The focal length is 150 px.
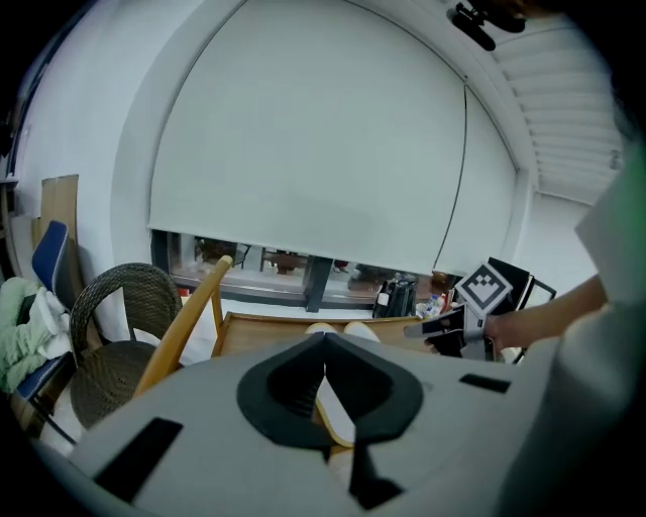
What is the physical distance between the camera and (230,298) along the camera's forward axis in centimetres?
79.1

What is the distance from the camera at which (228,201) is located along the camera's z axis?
0.556m

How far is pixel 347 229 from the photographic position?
2.402ft

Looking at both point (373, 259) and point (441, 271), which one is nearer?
point (373, 259)

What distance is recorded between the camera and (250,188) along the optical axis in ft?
1.850

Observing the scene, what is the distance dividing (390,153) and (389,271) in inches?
34.54

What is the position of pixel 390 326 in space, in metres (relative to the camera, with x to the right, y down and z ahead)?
(0.226, 0.225, 0.461)

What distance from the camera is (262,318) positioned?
35.7 centimetres

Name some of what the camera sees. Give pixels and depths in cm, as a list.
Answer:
- slippers [359, 330]: 37.7 cm

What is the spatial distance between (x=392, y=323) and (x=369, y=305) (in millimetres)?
615

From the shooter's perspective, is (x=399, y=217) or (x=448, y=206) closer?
(x=399, y=217)

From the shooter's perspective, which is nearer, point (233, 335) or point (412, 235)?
point (233, 335)

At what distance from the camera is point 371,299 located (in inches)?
44.77

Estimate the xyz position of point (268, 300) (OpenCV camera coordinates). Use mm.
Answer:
(-315, 243, 856)

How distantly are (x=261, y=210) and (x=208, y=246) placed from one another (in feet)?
2.708

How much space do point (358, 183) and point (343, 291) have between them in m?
0.778

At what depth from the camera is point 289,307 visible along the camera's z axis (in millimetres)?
882

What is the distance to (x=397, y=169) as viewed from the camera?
691 mm
